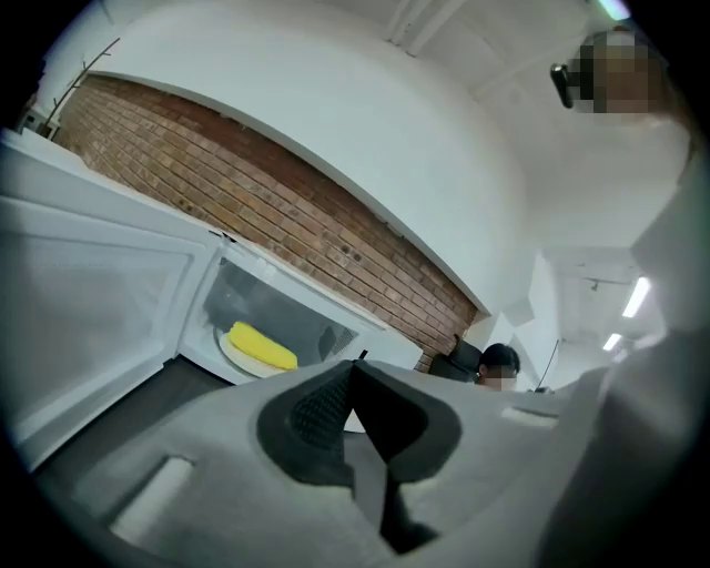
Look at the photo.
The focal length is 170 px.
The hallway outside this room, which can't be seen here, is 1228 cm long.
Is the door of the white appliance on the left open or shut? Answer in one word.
Open

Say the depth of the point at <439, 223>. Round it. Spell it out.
Seventy-eight centimetres.

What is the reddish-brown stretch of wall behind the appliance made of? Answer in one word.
Brick

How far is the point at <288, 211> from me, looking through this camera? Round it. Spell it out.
Sixty-eight centimetres.

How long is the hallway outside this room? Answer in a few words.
1228 cm

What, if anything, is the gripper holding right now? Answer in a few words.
Nothing, it's empty

